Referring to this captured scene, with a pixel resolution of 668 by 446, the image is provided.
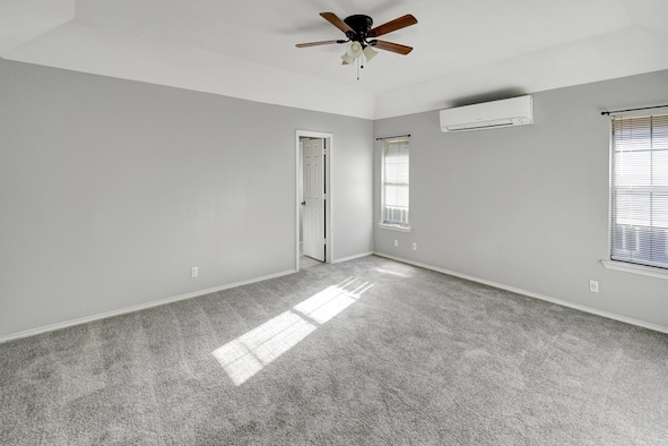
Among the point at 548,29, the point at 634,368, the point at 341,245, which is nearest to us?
the point at 634,368

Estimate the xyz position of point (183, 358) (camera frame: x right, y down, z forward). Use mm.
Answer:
(-1218, 1093, 2635)

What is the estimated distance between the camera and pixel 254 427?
1.91 m

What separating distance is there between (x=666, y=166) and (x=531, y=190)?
45.3 inches

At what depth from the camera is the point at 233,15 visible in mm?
2848

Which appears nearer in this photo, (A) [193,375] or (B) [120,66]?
(A) [193,375]

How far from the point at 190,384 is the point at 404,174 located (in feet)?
14.3

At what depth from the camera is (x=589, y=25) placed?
294cm

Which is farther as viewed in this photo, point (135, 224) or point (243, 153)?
point (243, 153)

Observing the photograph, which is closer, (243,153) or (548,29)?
(548,29)

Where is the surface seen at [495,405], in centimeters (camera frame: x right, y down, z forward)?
(104, 117, 210)

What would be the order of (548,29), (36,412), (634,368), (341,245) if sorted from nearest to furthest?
(36,412) < (634,368) < (548,29) < (341,245)

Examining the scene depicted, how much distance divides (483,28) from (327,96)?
7.96 feet

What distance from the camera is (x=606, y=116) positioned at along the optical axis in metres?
3.30

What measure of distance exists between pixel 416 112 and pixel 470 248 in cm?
226

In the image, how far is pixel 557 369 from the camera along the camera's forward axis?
98.7 inches

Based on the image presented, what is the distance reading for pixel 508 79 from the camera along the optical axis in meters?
3.89

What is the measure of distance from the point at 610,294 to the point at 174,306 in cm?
470

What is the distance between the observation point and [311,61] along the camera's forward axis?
13.0 ft

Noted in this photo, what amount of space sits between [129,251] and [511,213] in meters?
4.53

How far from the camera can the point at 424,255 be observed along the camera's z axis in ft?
17.2

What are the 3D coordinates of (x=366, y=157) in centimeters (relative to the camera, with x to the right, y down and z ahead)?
(59, -117, 582)

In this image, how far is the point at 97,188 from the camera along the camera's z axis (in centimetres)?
324
